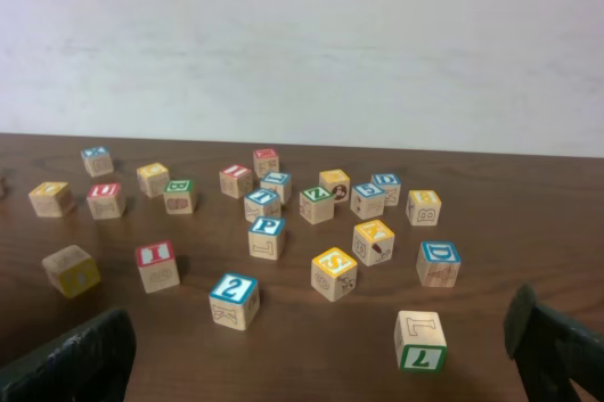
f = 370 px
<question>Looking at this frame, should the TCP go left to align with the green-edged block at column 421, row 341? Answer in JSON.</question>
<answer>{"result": false}</answer>
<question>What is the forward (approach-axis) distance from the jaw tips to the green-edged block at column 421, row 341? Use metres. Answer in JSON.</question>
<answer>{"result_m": 0.117}</answer>
